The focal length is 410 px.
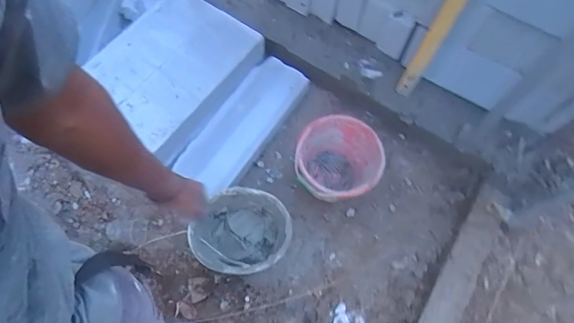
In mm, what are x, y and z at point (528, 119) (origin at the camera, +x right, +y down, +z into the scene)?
(796, -139, 1341)

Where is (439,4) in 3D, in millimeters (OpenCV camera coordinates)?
(477, -490, 1272)

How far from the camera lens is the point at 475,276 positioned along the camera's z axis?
1266 millimetres

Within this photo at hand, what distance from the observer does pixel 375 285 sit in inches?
50.51

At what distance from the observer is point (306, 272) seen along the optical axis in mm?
1285

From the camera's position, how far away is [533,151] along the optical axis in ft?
4.685

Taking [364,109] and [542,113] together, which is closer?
[542,113]

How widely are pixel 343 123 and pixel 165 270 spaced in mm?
737

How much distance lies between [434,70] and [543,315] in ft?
2.877

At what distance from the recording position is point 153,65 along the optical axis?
1.333 meters

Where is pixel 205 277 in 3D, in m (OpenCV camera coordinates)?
(-0.257, 0.366, 1.287)

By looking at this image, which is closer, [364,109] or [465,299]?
[465,299]

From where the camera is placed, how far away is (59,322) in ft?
1.161

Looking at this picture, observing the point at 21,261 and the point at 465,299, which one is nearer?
the point at 21,261

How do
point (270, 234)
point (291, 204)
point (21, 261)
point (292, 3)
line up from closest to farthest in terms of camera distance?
point (21, 261) < point (270, 234) < point (291, 204) < point (292, 3)

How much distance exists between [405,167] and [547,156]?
476mm

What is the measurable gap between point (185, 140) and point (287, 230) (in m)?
0.464

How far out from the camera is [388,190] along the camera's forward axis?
4.613 feet

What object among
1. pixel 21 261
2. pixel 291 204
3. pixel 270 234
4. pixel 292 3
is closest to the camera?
pixel 21 261

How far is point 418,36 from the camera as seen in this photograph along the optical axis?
4.579 feet

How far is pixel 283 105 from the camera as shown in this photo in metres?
1.466

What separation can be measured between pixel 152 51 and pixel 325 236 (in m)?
0.836

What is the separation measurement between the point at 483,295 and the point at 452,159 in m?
0.467
